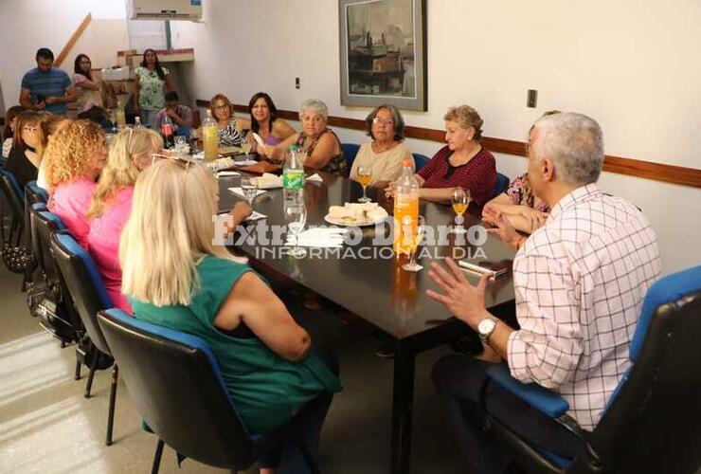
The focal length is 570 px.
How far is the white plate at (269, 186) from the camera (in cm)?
296.1
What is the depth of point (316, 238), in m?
2.08
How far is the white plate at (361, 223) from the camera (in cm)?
225.8
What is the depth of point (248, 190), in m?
2.73
